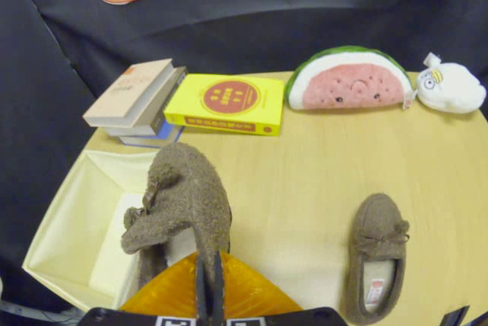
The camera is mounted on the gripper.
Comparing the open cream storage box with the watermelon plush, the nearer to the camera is the open cream storage box.
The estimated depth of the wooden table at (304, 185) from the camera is 412 millimeters.
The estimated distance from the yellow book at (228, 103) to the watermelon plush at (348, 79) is 273 millimeters.
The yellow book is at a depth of 543 millimeters.
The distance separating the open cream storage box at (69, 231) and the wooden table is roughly 421 millimeters.
